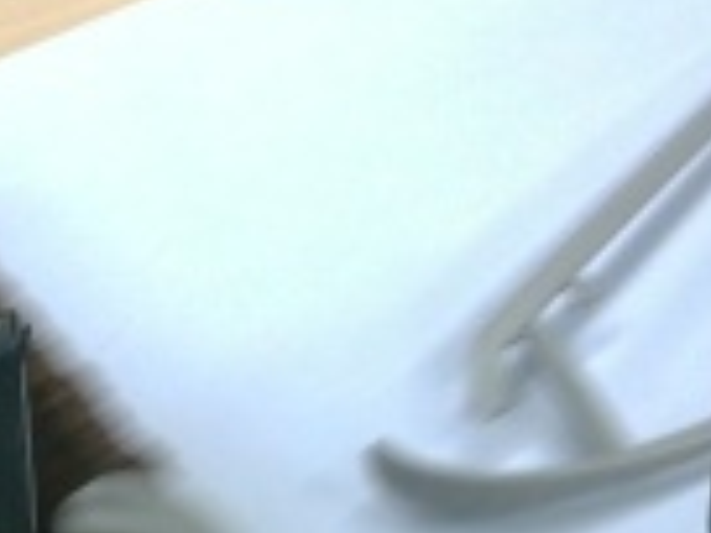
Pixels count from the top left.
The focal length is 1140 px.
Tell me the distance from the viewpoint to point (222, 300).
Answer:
Roughly 38.1 cm.
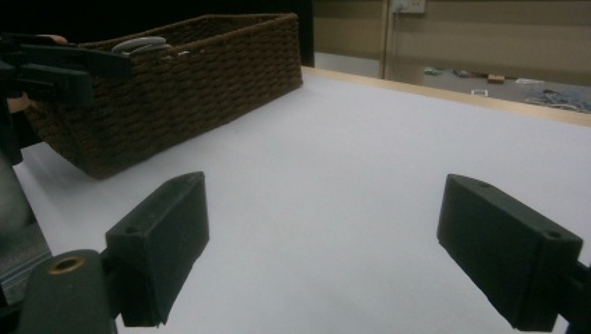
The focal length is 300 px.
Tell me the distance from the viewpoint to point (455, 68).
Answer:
Roughly 161.7 cm.
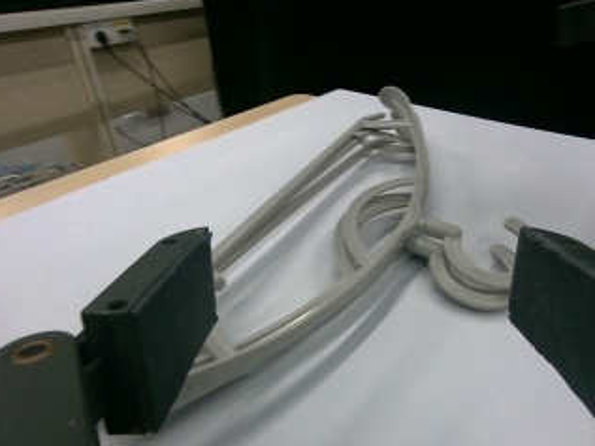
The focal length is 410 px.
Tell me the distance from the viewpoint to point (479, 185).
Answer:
Roughly 39.0 cm.
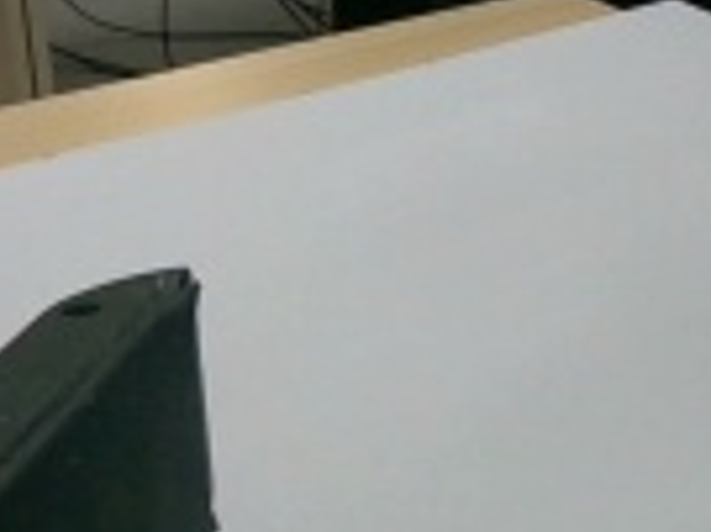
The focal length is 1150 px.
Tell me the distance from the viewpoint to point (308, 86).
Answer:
Roughly 60.3 cm.
